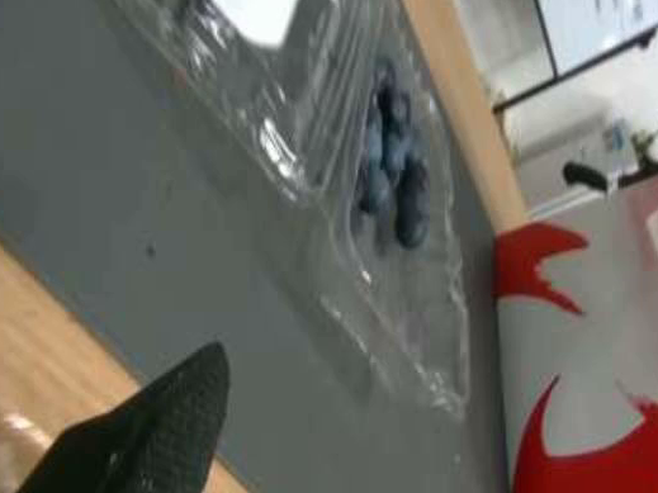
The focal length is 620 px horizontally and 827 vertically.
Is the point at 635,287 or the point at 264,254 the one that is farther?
the point at 635,287

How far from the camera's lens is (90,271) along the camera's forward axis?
0.166 metres

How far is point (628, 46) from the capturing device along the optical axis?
2.573 meters

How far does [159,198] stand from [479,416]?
12.20 inches

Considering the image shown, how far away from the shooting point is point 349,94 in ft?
0.933

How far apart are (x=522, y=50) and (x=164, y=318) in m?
3.011

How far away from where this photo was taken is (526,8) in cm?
280.7

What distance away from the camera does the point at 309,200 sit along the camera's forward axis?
24.5 centimetres

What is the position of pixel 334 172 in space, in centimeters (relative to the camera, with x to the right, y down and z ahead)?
(0.3, -2.3, 26.1)

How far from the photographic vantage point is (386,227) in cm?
33.6

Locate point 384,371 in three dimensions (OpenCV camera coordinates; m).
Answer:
(0.029, 0.047, 0.307)

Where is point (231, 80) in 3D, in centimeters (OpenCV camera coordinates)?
(-3.3, -4.4, 22.7)

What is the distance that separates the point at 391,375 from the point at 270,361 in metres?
0.104

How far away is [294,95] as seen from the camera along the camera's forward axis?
0.245 metres

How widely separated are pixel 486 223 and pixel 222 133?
44.2cm

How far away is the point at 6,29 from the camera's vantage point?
0.534ft

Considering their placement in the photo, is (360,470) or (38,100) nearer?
(38,100)

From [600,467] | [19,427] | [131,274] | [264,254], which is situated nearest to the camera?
[19,427]

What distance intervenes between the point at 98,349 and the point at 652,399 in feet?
1.302

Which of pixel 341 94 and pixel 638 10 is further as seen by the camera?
pixel 638 10

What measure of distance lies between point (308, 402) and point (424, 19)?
1.362ft

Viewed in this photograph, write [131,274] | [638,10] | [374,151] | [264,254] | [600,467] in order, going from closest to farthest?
1. [131,274]
2. [264,254]
3. [374,151]
4. [600,467]
5. [638,10]

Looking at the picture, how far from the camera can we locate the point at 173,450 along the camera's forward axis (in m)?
0.102
